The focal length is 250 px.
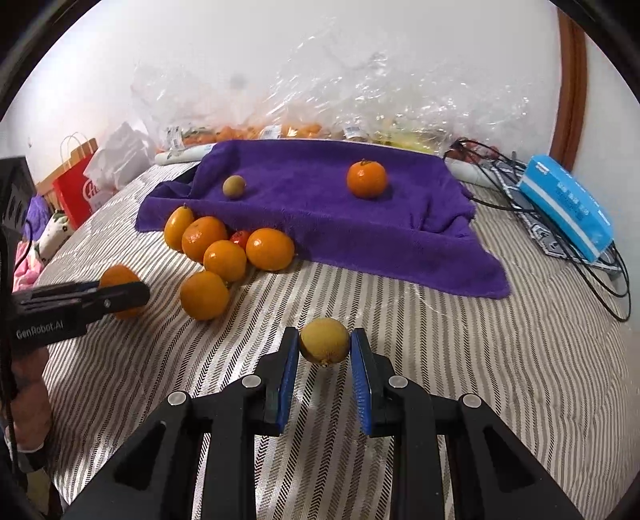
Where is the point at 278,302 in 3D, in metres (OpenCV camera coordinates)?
(-0.032, 0.021, 0.168)

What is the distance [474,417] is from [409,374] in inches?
2.91

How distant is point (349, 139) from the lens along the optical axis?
360 millimetres

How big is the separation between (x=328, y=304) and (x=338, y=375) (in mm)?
51

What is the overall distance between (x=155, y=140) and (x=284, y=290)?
1.716ft

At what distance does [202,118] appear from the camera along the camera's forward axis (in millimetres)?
407

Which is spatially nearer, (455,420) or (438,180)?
(455,420)

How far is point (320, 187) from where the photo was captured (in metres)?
0.278

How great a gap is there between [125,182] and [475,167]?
0.790 m

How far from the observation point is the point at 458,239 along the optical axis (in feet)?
0.494

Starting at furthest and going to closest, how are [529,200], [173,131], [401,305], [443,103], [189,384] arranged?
[173,131]
[443,103]
[529,200]
[401,305]
[189,384]

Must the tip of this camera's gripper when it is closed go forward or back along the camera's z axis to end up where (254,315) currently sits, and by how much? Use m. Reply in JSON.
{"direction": "forward", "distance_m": 0.030}

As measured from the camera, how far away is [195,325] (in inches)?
5.99

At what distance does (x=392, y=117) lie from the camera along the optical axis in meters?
0.337

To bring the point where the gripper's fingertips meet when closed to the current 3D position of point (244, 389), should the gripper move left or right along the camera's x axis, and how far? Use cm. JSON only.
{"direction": "left", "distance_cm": 2.7}

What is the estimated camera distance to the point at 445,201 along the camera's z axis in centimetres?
21.2

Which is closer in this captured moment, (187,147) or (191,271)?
(191,271)

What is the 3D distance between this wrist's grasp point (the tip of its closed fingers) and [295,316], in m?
0.037

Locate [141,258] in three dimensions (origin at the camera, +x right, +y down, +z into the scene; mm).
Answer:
(-194, -15, 207)

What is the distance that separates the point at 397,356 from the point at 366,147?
0.284 metres

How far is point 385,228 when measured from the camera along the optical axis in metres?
0.164

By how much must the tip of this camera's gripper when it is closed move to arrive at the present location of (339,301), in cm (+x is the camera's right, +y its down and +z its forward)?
(0.9, -1.7, 3.7)

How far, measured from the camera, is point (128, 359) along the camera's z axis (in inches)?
4.99

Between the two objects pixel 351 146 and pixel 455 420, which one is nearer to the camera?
pixel 455 420

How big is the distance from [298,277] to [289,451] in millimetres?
121

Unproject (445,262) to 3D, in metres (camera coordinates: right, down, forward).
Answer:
(0.085, -0.007, 0.160)

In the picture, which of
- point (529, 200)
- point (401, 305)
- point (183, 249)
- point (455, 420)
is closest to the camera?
point (455, 420)
